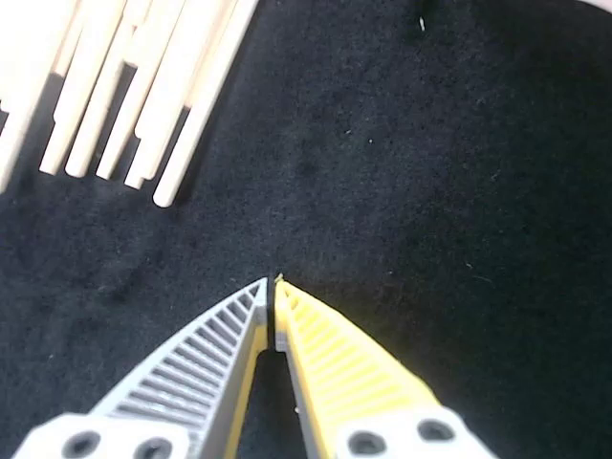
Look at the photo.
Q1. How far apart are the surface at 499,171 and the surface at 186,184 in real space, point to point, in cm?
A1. They're about 10.8 centimetres apart.

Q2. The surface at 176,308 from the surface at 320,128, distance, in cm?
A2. approx 8.2 centimetres

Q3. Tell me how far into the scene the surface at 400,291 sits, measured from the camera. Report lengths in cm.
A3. Roughly 14.4 centimetres from the viewpoint.

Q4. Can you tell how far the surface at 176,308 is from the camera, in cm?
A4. Looks like 15.7 centimetres.

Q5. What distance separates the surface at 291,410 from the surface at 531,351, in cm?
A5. Roughly 8.0 centimetres.

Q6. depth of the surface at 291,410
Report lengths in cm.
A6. I'd say 14.6 centimetres.

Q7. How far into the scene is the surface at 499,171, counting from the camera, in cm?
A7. Somewhere near 14.4 centimetres.

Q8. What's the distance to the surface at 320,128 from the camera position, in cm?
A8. The depth is 15.2 centimetres.

